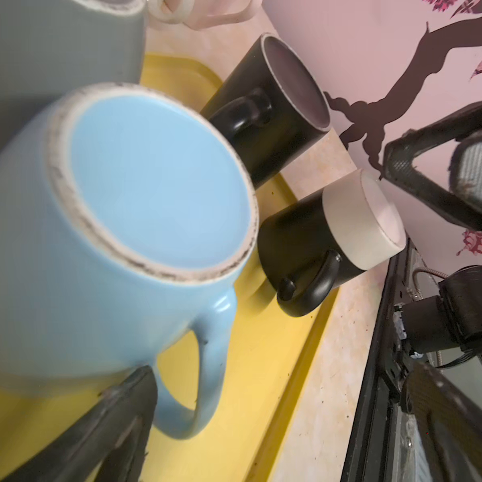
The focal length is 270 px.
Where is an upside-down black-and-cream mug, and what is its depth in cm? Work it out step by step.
Position in the image: (331, 242)
Edge pixels: (305, 197), (350, 279)
Size in pixels = sqrt((350 - 305)^2 + (279 - 197)^2) = 94 px
Real size: about 7.3 cm
Distance = focal length * real size / size in pixels = 270 * 7.3 / 94 = 21.0 cm
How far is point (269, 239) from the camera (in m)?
0.238
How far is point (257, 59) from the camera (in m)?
0.180
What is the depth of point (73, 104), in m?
0.066
